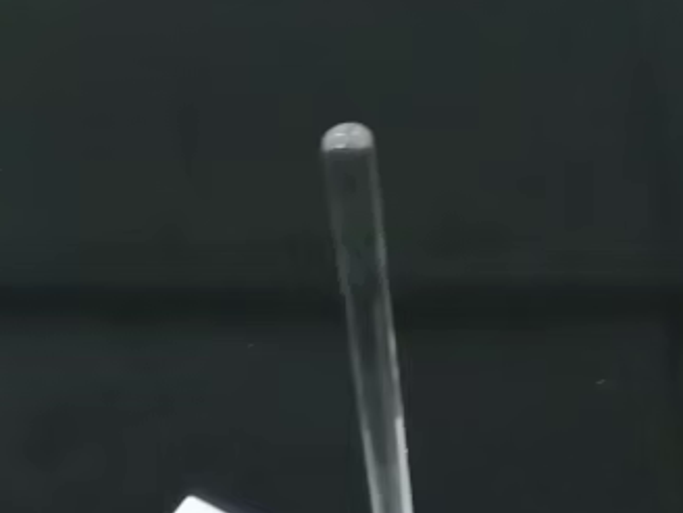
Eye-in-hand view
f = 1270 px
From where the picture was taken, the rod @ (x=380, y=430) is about 23.9 centimeters away.
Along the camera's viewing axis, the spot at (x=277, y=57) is 61.3 centimeters out.
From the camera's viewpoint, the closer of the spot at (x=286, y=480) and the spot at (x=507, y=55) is the spot at (x=286, y=480).
